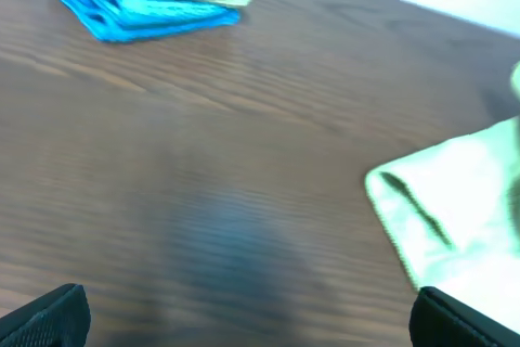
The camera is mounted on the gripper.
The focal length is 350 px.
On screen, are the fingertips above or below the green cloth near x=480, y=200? Below
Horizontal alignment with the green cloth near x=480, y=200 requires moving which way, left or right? Right
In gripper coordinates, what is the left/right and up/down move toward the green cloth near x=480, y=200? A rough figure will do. 20 cm to the right and 8 cm down
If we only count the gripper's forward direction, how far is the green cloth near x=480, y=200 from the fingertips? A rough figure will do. 19 cm
